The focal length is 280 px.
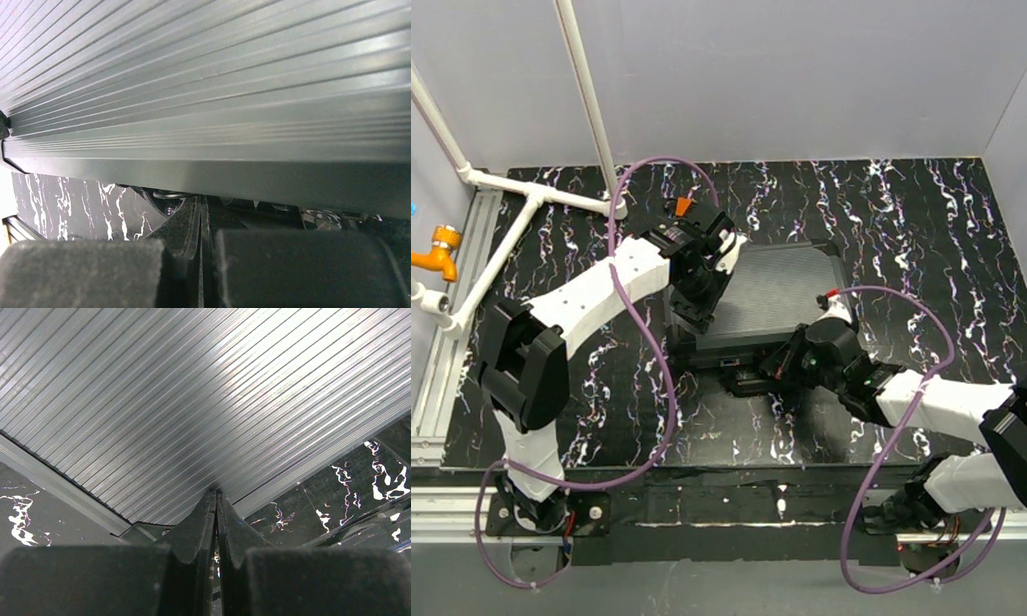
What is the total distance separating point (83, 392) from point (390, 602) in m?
0.157

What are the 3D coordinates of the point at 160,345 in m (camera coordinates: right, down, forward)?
(-0.022, -0.059, 0.140)

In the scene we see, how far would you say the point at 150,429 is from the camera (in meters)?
0.160

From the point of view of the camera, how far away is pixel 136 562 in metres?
0.033

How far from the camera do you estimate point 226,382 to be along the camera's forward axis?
0.147 m

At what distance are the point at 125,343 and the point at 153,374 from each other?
0.020m

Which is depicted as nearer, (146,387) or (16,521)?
(146,387)

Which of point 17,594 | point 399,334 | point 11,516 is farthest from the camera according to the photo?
point 11,516

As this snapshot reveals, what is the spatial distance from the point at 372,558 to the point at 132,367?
0.140m

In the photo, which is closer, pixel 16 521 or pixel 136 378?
pixel 136 378

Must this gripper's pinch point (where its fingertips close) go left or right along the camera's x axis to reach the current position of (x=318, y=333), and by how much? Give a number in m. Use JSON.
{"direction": "right", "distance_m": 0.050}

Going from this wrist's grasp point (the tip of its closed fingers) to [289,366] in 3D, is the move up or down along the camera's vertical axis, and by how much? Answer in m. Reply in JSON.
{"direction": "up", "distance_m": 0.068}

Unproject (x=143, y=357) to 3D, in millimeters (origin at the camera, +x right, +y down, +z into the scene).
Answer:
(-31, -53, 143)

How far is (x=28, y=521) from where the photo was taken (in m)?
0.271

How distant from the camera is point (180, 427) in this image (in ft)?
0.524

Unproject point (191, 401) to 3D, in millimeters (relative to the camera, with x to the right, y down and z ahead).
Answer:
(-7, -33, 152)

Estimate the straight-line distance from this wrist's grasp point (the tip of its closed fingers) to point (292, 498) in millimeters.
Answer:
164

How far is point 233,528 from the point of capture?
9.2cm

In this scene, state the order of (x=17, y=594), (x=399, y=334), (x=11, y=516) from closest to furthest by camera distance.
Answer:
(x=17, y=594) < (x=399, y=334) < (x=11, y=516)

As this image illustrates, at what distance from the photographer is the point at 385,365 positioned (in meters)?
0.138

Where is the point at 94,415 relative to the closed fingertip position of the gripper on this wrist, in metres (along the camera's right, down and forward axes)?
(-0.066, -0.045, 0.007)

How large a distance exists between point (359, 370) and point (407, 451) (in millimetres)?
79

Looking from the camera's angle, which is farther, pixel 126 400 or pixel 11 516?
pixel 11 516

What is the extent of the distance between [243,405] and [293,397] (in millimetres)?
27

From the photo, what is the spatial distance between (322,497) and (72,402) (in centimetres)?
25.1

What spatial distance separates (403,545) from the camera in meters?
0.351

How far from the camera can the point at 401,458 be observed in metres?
0.181
